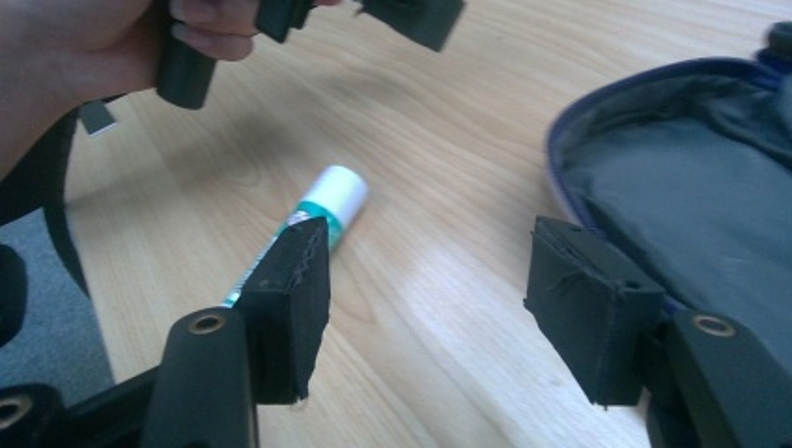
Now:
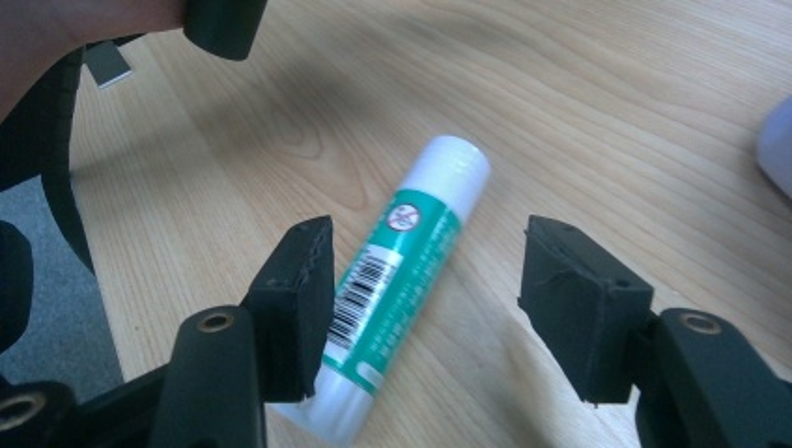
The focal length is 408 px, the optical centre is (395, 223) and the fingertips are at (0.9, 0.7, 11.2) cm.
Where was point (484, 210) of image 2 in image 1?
[365, 217]
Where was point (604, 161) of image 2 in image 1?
[454, 180]
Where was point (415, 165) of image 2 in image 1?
[313, 185]
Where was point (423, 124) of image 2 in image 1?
[334, 158]
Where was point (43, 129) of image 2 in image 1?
[48, 169]
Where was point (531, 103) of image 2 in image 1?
[412, 142]
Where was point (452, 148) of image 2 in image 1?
[338, 174]
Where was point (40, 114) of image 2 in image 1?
[45, 154]
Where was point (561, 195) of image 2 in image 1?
[422, 205]
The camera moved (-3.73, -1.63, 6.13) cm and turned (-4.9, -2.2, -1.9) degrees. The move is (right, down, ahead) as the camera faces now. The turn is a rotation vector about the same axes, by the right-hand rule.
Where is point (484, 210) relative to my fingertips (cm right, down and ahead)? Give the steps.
Match in image 1: (365, 217)
Lens distortion: small
Without the rotation = (365, 217) rotated by (4.9, 2.2, 1.9) degrees = (381, 181)
Disparity in x = 381 − 484 = -103 px
Pixels from centre = 381 − 395 = -14 px
Depth = (focal length × move right − pixels from centre × move ahead) / disparity = (408 × (-3.73) − (-14) × 6.13) / (-103) = (-1521.84 − (-85.82)) / (-103) = -1436.02 / (-103) = 13.9 cm
Right of the camera = (x − centre x) × depth / focal length = (484 − 395) × 13.9 / 408 = 3.0 cm
Down from the camera = (y − centre y) × depth / focal length = (210 − 223) × 13.9 / 408 = -0.4 cm
Offset = (right, down, depth) − fingertips = (3.0, -0.4, 13.9) − (0.9, 0.7, 11.2) = (2.1, -1.1, 2.7) cm
Between the fingers? no
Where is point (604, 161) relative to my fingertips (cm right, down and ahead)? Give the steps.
Match in image 1: (454, 180)
Lens distortion: small
Without the rotation = (454, 180) rotated by (4.9, 2.2, 1.9) degrees = (473, 146)
Disparity in x = 473 − 604 = -131 px
Pixels from centre = 473 − 395 = 78 px
Depth = (focal length × move right − pixels from centre × move ahead) / disparity = (408 × (-3.73) − 78 × 6.13) / (-131) = (-1521.84 − 478.14) / (-131) = -1999.98 / (-131) = 15.3 cm
Right of the camera = (x − centre x) × depth / focal length = (604 − 395) × 15.3 / 408 = 7.8 cm
Down from the camera = (y − centre y) × depth / focal length = (161 − 223) × 15.3 / 408 = -2.3 cm
Offset = (right, down, depth) − fingertips = (7.8, -2.3, 15.3) − (0.9, 0.7, 11.2) = (6.9, -3.0, 4.1) cm
Between the fingers? no
